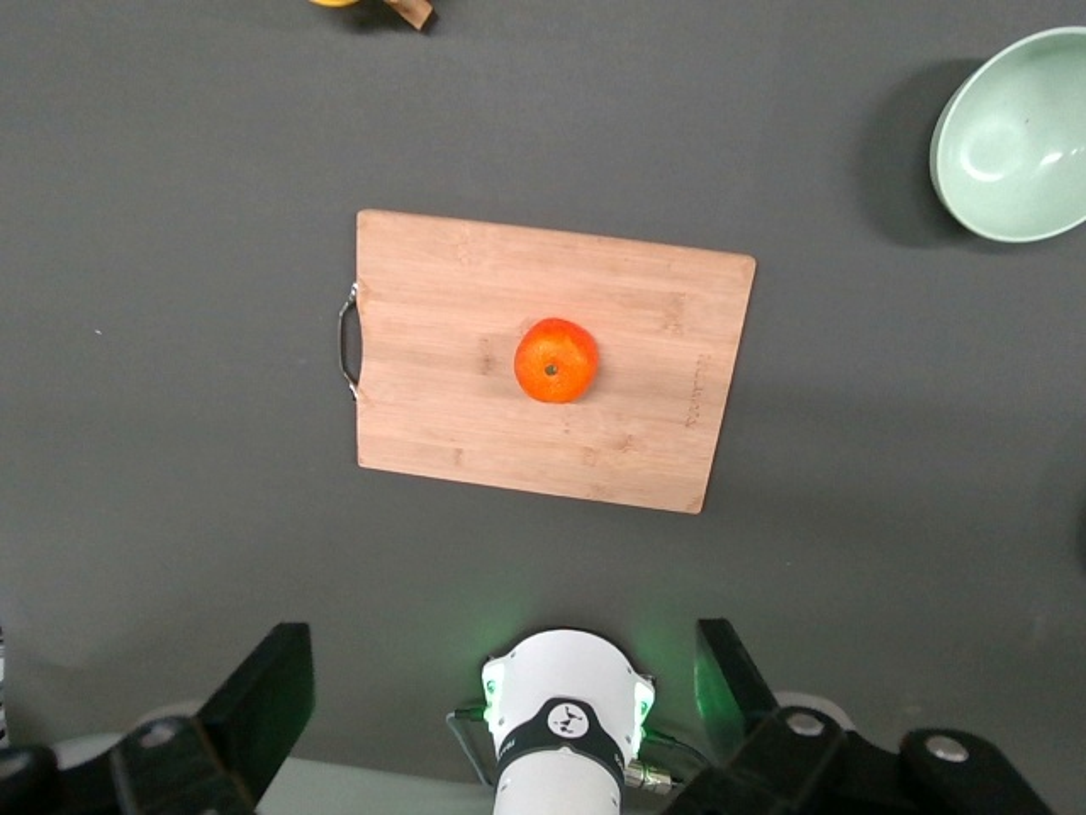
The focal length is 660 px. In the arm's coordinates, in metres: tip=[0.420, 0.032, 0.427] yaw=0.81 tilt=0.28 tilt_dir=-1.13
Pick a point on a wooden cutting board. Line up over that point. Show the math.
Wooden cutting board: pixel (450, 289)
Where the gripper would land: (586, 319)
Error right in the image ~ -0.116 m
Error up in the image ~ 0.026 m
Image right, in the arm's axes = (cos(yaw), sin(yaw)) = (cos(0.81), sin(0.81)) = (0.689, 0.724)
Image up, in the arm's axes = (-sin(yaw), cos(yaw)) = (-0.724, 0.689)
Move = error right * image right + error up * image up = -0.116 * (0.689, 0.724) + 0.026 * (-0.724, 0.689) = (-0.099, -0.066) m
Goal = tip + move = (0.420, 0.032) + (-0.099, -0.066) = (0.321, -0.034) m
Length of the move = sqrt((-0.099)**2 + (-0.066)**2) = 0.119 m
Lined up before the move (within 0.02 m)? 0.119 >= 0.02, so no
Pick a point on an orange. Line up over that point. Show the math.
Orange: pixel (555, 360)
Where the gripper would land: (586, 319)
Error right in the image ~ -0.022 m
Error up in the image ~ -0.021 m
Image right, in the arm's axes = (cos(yaw), sin(yaw)) = (cos(0.81), sin(0.81)) = (0.689, 0.724)
Image up, in the arm's axes = (-sin(yaw), cos(yaw)) = (-0.724, 0.689)
Move = error right * image right + error up * image up = -0.022 * (0.689, 0.724) + (-0.021) * (-0.724, 0.689) = (0.000, -0.030) m
Goal = tip + move = (0.420, 0.032) + (0.000, -0.030) = (0.420, 0.002) m
Length of the move = sqrt(0.000**2 + (-0.030)**2) = 0.030 m
Lined up before the move (within 0.02 m)? 0.030 >= 0.02, so no
